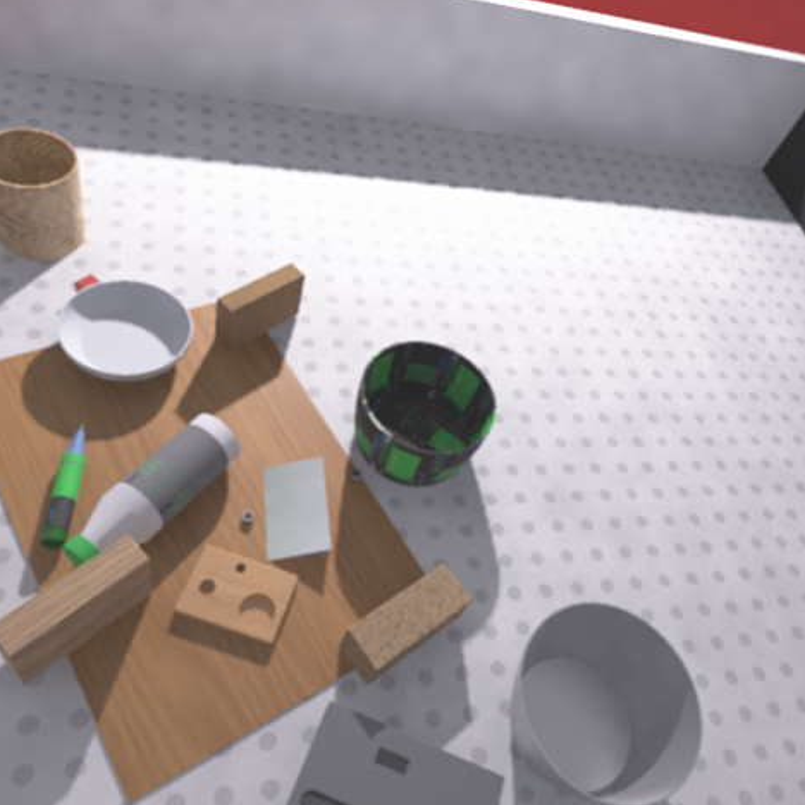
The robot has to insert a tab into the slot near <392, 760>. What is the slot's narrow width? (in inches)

Roughly 0.5 in

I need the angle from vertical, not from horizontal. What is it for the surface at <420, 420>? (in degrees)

Roughly 90°

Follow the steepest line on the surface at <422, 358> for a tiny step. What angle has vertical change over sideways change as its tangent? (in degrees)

Roughly 87°

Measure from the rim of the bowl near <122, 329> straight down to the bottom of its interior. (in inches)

Roughly 0.9 in

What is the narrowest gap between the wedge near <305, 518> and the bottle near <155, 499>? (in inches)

Roughly 1.1 in

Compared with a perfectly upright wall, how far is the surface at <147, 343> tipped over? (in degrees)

Roughly 90°

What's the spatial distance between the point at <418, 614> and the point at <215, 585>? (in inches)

Roughly 6.5 in

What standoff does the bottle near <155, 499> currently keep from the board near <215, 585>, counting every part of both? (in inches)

Roughly 1.4 in

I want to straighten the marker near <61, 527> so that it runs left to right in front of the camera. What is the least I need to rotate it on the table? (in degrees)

Roughly 87°

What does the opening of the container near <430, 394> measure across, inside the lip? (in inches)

Roughly 4.9 in

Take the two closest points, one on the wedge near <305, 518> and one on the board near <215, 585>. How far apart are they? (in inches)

Roughly 0.3 in

